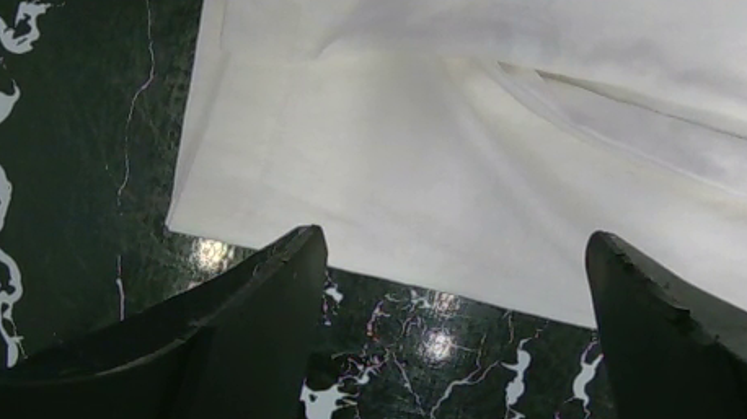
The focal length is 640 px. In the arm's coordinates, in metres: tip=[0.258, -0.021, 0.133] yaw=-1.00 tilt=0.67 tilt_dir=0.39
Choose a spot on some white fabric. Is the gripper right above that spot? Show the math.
White fabric: pixel (459, 175)
Going straight down, the gripper lands at: (417, 149)
Error right in the image ≈ 0.018 m
Error up in the image ≈ -0.011 m
Image right, in the arm's axes = (cos(yaw), sin(yaw)) = (cos(-1.00), sin(-1.00)) = (0.540, -0.841)
Image up, in the arm's axes = (-sin(yaw), cos(yaw)) = (0.841, 0.540)
Move = error right × image right + error up × image up = 0.018 × (0.540, -0.841) + (-0.011) × (0.841, 0.540) = (0.000, -0.021) m
Goal = tip + move = (0.258, -0.021) + (0.000, -0.021) = (0.258, -0.042) m
Distance to move = √(0.000² + (-0.021)²) = 0.021 m
Lined up (within 0.02 m)? 0.021 ≥ 0.02, so no
